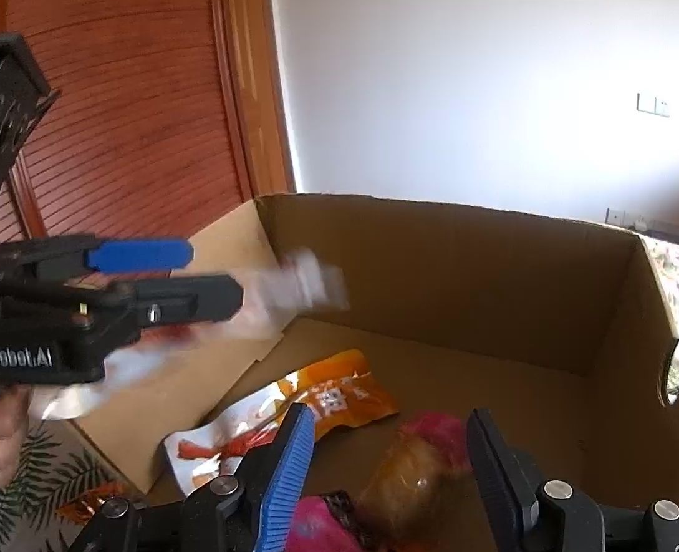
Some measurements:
**Is the gap between the camera and point [122, 482] smaller than 60 centimetres? Return a boolean.**
True

**Depth of point [126, 206] minus depth of point [576, 438] in cm? Spell it out.**
Sixty-five centimetres.

**Let me check the distance from point [126, 206] to point [576, 438]. Measure in cm. Spell it out.**
One hundred centimetres.

**Next: point [635, 247] or point [675, 69], which is closer to the camera?**
Point [635, 247].

**please estimate depth for point [448, 95]
Measure in cm. Spell it out.**
One hundred sixty-eight centimetres.

**Looking at this photo, what's the depth of point [231, 181] in cm? Spell it out.**
One hundred eighteen centimetres.

**Find the real distance, not the image one, between point [635, 247] and point [675, 69]. Measure in cm. Spell it out.**
One hundred seventy-seven centimetres.

